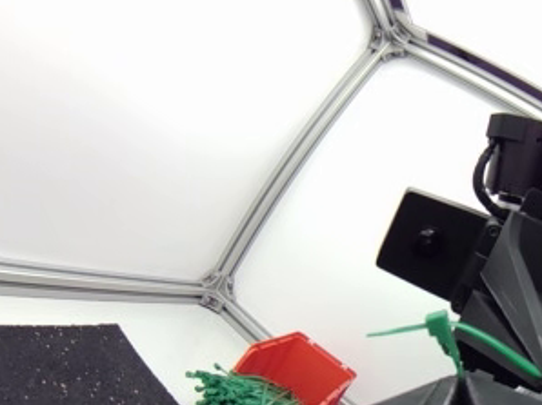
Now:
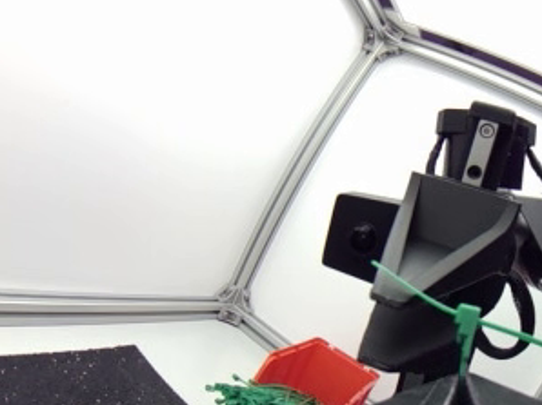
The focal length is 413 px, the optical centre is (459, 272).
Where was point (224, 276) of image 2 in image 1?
[209, 262]
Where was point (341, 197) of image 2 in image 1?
moved
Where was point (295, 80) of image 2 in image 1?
[299, 73]
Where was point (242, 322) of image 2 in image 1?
[224, 309]
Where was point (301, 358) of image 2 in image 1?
[280, 351]
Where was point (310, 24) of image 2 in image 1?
[320, 18]
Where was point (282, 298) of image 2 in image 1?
[266, 289]
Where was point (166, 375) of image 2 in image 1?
[146, 357]
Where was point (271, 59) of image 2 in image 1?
[278, 49]
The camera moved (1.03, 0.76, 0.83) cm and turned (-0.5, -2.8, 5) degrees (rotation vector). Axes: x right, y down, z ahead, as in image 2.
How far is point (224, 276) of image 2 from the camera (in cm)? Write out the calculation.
In image 1: (209, 262)
Lens distortion: too large to triangulate
Estimated depth ≈ 85.6 cm
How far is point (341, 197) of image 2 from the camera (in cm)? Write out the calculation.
In image 1: it moved, so can't triangulate
Estimated depth ≈ 21.4 cm
